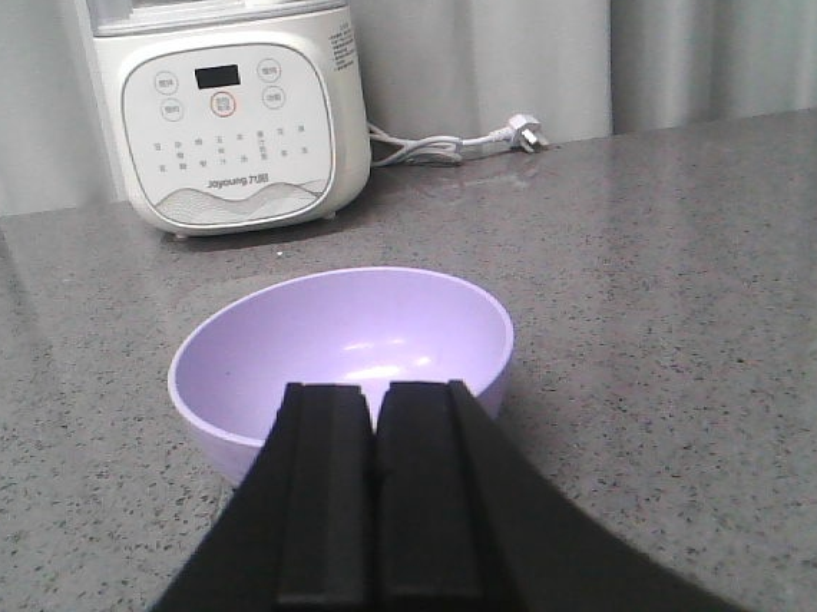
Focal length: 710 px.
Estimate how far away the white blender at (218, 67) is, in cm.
52.8
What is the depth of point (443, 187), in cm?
63.5
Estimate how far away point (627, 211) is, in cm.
52.9
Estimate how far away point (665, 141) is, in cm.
68.4
